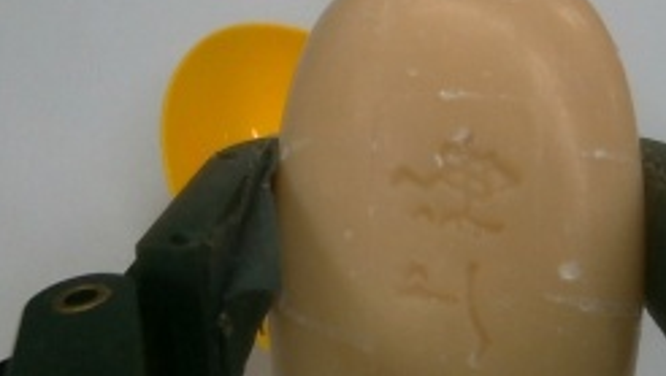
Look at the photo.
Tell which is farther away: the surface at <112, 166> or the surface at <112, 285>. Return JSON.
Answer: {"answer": "surface at <112, 166>"}
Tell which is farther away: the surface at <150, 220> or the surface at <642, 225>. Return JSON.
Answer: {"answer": "surface at <150, 220>"}
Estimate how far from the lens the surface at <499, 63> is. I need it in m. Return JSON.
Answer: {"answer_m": 0.078}
